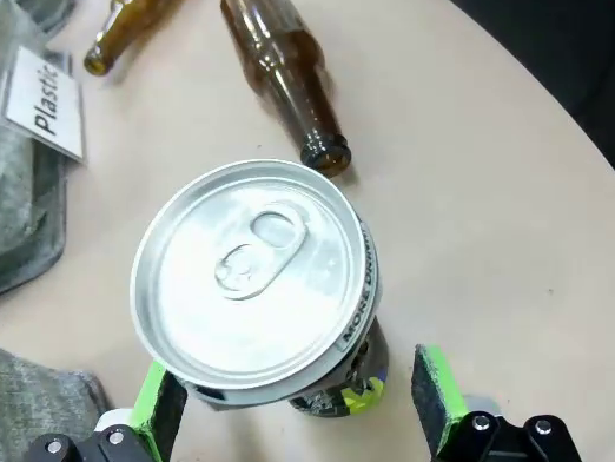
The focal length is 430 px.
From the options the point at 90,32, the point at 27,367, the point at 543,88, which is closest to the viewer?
the point at 27,367

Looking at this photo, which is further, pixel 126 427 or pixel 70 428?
pixel 70 428

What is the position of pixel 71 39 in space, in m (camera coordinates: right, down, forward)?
(-0.271, -0.227, 0.411)

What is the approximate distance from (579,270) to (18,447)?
282mm

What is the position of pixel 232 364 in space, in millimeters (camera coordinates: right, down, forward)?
(-16, 28, 86)

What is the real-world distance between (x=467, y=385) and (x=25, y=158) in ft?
0.993

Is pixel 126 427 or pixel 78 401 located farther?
pixel 78 401

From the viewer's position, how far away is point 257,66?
0.865 ft

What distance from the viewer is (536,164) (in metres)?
0.238

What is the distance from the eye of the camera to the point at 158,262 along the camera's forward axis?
99 mm

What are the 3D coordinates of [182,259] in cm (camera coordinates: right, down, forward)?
(-3.0, 0.7, 9.9)

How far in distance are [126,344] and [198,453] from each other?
7.6 cm

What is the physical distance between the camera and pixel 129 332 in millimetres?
227

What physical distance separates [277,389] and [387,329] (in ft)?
0.433

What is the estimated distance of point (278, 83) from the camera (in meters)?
0.252

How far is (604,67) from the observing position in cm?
25.8

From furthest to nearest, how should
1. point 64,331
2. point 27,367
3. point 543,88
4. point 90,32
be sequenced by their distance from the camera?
point 90,32, point 543,88, point 64,331, point 27,367

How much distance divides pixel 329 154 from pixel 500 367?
0.463 feet

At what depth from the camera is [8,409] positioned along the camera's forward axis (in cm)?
13.2

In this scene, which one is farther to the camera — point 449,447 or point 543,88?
point 543,88

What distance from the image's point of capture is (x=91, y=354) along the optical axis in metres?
0.225

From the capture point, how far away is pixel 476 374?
0.189 m

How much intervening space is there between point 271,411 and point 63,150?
24.0 centimetres
